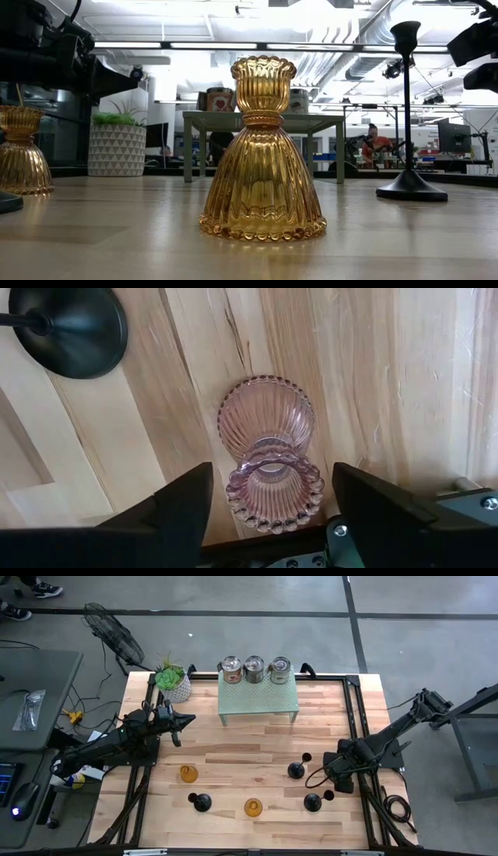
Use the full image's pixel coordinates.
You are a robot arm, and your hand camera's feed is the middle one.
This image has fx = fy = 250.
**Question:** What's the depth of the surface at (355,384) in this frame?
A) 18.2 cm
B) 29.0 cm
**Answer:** A

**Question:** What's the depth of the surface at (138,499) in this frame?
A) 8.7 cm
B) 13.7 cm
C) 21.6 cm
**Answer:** C

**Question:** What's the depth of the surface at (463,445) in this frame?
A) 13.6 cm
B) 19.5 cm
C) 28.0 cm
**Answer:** B

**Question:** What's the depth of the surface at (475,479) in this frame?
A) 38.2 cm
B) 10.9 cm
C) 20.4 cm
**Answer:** C

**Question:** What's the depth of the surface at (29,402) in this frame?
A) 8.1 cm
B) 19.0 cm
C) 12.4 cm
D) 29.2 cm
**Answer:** B

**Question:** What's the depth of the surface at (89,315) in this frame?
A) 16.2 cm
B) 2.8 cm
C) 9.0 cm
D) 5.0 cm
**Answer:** A

